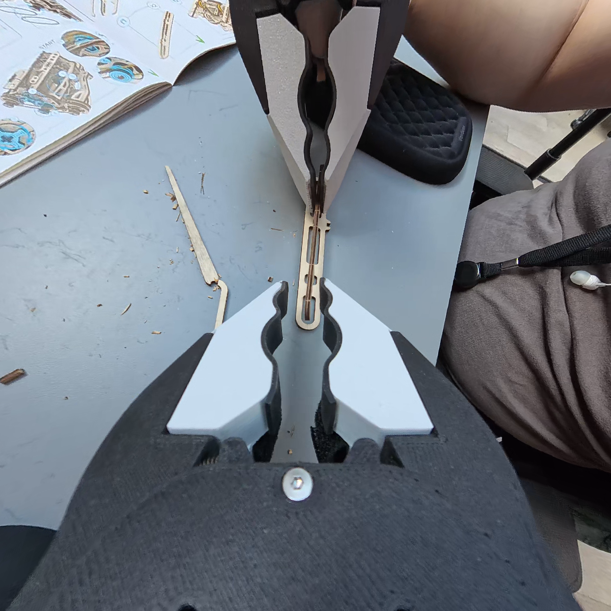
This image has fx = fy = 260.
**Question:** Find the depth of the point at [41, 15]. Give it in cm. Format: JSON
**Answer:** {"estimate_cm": 18.8}

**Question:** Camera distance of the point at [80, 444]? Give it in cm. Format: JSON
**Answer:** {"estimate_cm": 12.8}

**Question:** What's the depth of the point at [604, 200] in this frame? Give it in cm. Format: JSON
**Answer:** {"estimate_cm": 22.5}

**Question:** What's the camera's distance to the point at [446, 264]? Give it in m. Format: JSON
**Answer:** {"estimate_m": 0.222}

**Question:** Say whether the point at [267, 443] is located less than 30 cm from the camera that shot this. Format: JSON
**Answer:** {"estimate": true}

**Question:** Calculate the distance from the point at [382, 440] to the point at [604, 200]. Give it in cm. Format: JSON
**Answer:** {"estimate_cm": 31.7}

